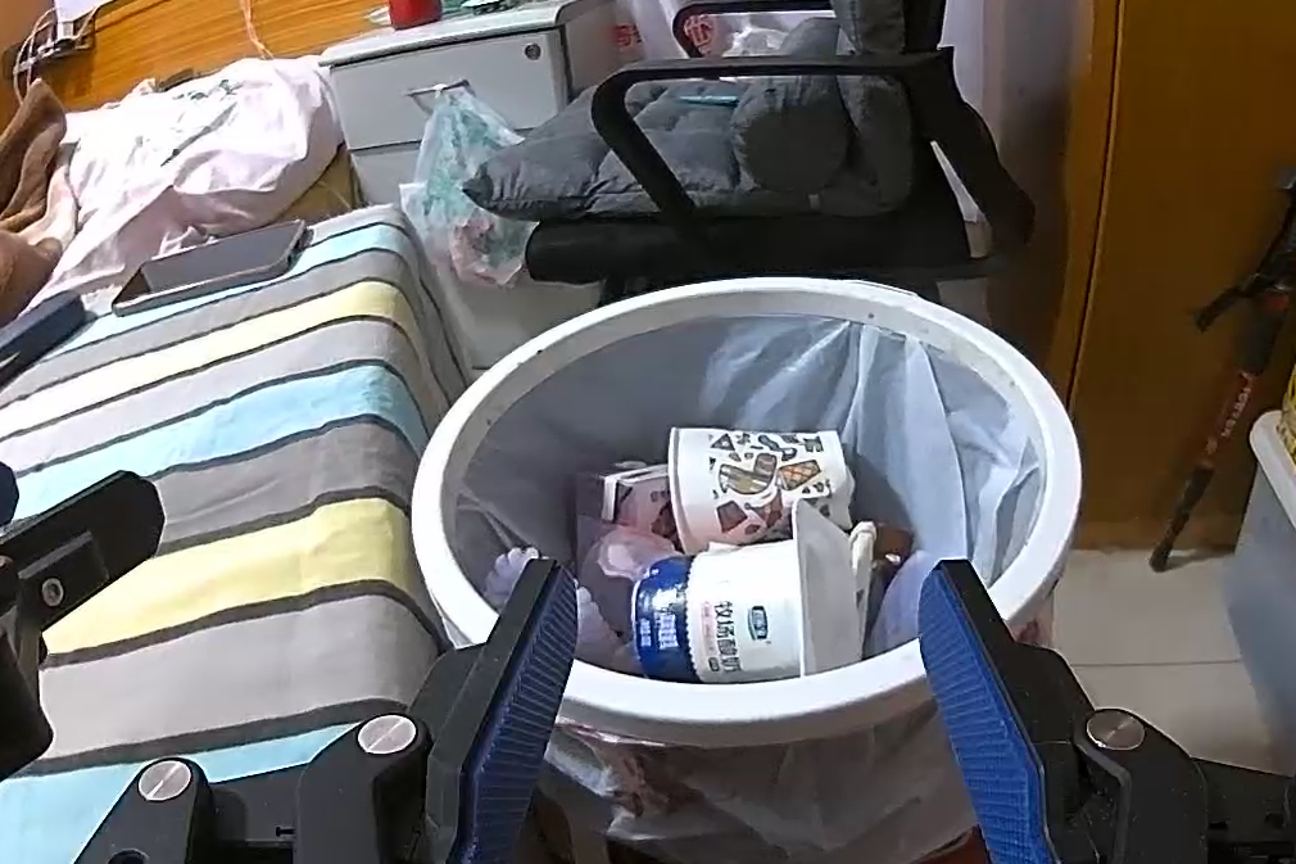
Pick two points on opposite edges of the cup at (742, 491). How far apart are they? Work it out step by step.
Physical size: about 7.9 cm
Endpoints: (671, 491), (852, 491)
Size in the image = 852 - 671 = 181 px
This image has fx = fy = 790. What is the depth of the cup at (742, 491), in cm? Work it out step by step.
Distance from the camera = focal length * physical size / size in the image = 790 * 7.9 / 181 = 34.5 cm
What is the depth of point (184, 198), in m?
0.841
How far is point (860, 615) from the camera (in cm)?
25.4
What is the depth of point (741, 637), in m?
0.222
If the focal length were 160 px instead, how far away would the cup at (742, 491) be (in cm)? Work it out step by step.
Distance from the camera = focal length * physical size / size in the image = 160 * 7.9 / 181 = 7.0 cm
